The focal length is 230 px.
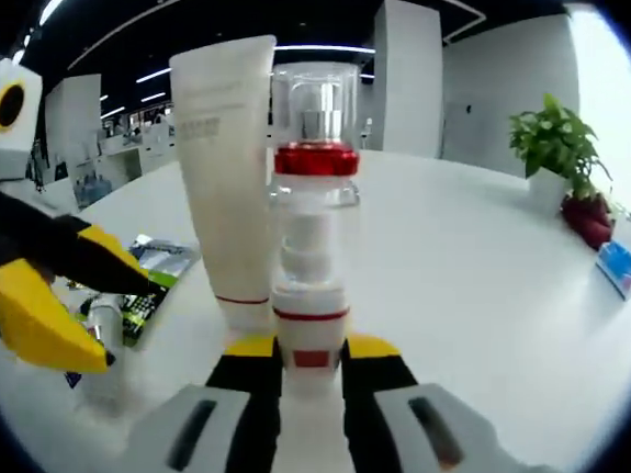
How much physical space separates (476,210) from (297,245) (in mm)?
466

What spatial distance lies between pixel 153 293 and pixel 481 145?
3054 mm

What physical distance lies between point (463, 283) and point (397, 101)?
254.3 centimetres

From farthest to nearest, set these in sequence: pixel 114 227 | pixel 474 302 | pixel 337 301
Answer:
1. pixel 114 227
2. pixel 474 302
3. pixel 337 301

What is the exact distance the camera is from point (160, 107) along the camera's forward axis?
3.81 m

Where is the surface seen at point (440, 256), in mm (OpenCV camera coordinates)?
(150, 24, 247)

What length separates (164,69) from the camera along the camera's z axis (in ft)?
10.45

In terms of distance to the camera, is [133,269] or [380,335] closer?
[133,269]

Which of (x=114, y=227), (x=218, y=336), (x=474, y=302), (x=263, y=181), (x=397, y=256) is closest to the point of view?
(x=263, y=181)

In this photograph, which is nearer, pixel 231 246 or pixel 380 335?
pixel 231 246

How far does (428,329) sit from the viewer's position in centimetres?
15.7

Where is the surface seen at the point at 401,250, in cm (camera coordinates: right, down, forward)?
(10.1, 1.7, 25.8)

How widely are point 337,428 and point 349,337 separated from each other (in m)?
0.06

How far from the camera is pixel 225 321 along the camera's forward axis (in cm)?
16.0

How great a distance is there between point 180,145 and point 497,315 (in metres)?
0.28

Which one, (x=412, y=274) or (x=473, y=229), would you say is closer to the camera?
(x=412, y=274)

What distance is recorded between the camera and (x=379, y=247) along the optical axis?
26.4cm

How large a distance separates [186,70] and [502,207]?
609 millimetres

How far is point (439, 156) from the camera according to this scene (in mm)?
2699

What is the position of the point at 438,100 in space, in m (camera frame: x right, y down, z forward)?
(1.429, -1.565, 2.042)

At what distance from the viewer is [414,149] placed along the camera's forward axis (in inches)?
94.33

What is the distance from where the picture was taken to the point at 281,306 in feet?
0.25

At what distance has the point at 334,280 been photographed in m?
0.08
